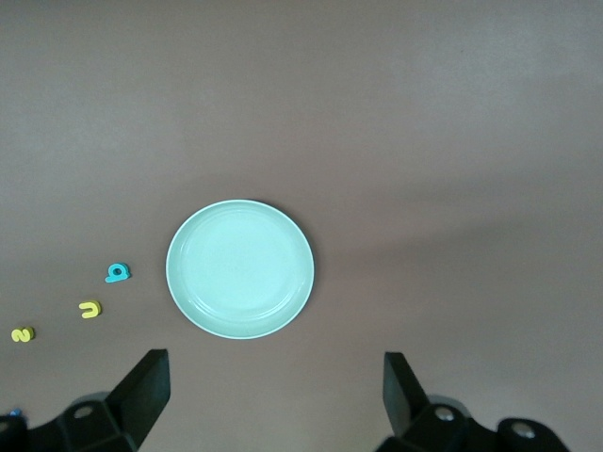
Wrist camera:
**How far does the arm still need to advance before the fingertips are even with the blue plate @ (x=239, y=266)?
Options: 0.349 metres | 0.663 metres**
0.349 metres

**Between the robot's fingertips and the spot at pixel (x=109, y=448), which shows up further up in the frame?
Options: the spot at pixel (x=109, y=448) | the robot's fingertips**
the robot's fingertips

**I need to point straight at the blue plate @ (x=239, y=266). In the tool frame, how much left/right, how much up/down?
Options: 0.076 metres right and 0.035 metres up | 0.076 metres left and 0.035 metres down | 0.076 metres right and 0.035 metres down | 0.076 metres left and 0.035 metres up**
0.076 metres left and 0.035 metres down

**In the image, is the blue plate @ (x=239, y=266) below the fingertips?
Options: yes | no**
no

